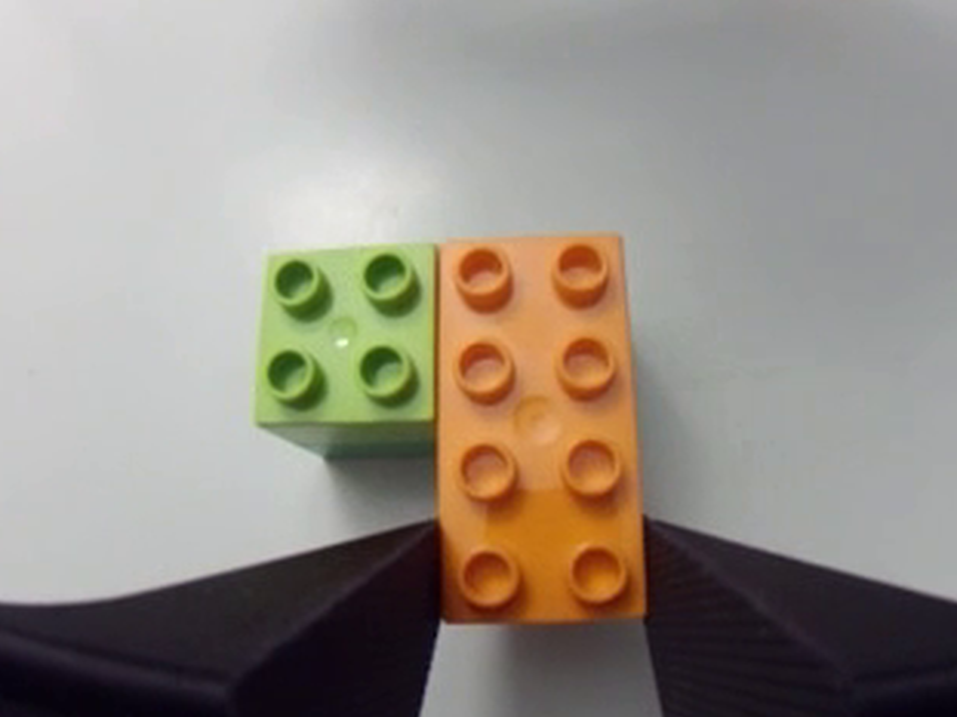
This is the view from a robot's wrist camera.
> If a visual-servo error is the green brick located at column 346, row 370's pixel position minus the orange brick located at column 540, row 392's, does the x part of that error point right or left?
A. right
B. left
B. left
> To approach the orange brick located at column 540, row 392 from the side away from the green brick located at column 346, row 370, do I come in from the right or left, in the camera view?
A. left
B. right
B. right
